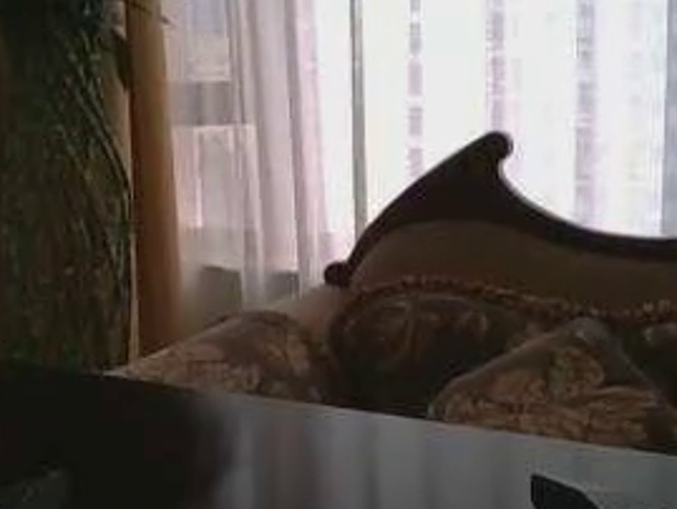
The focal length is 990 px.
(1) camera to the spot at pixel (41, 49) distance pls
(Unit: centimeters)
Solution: 202.1 cm
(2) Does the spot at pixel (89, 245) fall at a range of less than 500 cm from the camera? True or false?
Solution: True
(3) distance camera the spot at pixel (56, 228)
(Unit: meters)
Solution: 2.176 m
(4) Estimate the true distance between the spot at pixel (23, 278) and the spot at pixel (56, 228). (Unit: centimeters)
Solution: 14.1 cm
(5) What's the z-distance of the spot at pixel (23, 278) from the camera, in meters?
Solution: 2.109 m
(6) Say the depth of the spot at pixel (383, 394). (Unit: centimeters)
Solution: 161.4 cm
